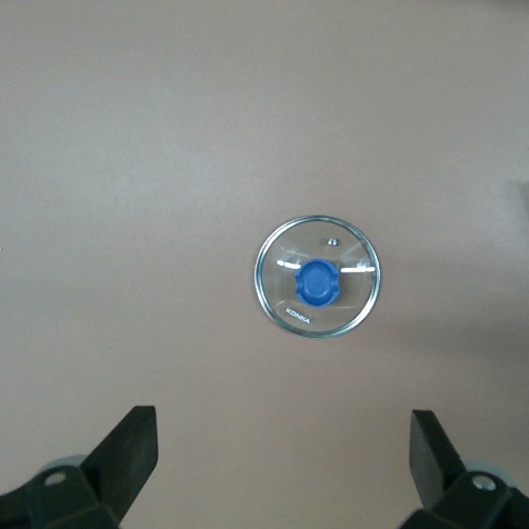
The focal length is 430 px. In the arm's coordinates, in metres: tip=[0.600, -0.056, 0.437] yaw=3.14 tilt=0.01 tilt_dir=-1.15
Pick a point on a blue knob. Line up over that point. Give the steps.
Blue knob: pixel (316, 278)
Where the gripper would land: (304, 296)
Gap right in the picture ≈ 0.015 m
Gap up in the picture ≈ 0.023 m
Picture right, in the arm's axes = (cos(yaw), sin(yaw)) = (cos(3.14), sin(3.14)) = (-1.000, 0.002)
Picture up, in the arm's axes = (-sin(yaw), cos(yaw)) = (-0.002, -1.000)
Move = gap right × picture right + gap up × picture up = 0.015 × (-1.000, 0.002) + 0.023 × (-0.002, -1.000) = (-0.015, -0.023) m
New position = tip + move = (0.600, -0.056) + (-0.015, -0.023) = (0.585, -0.079) m
Distance to move = √((-0.015)² + (-0.023)²) = 0.027 m
Lined up before moving (within 0.02 m)? 0.027 ≥ 0.02, so no
